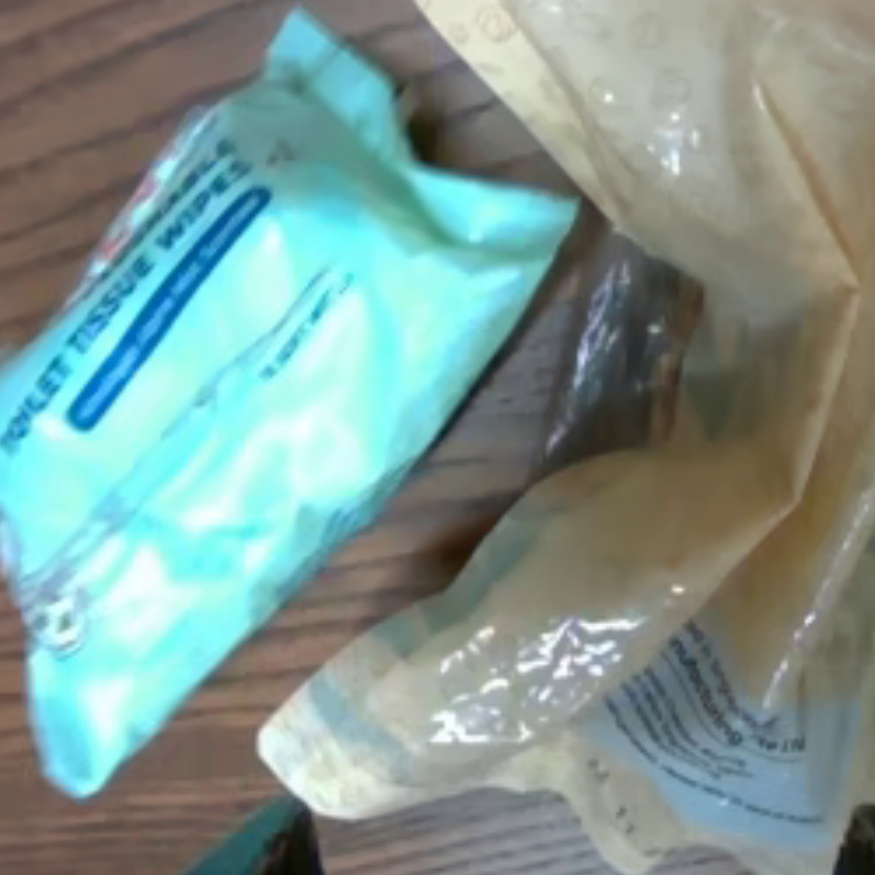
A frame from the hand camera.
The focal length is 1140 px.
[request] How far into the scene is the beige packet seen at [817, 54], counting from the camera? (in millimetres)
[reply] About 139 millimetres
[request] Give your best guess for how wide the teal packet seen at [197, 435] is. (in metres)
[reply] About 0.058 metres
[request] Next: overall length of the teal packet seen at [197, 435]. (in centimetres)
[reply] About 10.1 centimetres
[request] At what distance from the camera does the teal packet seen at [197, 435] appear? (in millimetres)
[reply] About 174 millimetres
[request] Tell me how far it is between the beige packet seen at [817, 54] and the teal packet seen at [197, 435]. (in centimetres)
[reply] About 10.5 centimetres
